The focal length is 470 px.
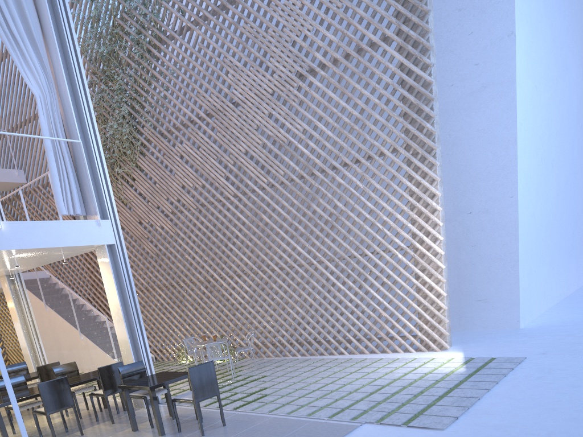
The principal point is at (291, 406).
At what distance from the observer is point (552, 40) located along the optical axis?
4864 mm

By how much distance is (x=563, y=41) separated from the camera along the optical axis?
5.24m

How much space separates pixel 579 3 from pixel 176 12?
5003mm

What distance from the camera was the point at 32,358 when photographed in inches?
189

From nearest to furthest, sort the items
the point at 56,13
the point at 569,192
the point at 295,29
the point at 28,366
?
the point at 56,13 → the point at 295,29 → the point at 28,366 → the point at 569,192

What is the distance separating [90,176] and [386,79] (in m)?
2.38

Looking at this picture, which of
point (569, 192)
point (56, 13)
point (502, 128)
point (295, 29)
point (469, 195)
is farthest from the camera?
point (569, 192)

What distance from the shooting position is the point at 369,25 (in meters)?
3.66

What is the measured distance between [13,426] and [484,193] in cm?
454

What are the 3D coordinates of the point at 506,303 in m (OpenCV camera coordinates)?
(2.11, -1.01, 4.59)

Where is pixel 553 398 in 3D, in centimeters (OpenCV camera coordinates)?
(140, -4, 251)

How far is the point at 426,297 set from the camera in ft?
13.4

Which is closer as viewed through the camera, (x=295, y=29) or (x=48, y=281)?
(x=295, y=29)

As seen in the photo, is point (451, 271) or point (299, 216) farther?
point (451, 271)

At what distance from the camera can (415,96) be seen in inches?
144

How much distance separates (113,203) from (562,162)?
5246 mm

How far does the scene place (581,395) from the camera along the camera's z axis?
8.18ft

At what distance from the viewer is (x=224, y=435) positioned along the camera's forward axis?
107 inches

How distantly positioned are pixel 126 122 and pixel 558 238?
5204mm

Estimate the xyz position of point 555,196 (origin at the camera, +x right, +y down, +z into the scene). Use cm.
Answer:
(306, -243, 542)

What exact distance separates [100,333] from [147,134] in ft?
8.01

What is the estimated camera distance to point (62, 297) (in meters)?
6.46

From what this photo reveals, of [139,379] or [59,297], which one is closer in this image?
[139,379]
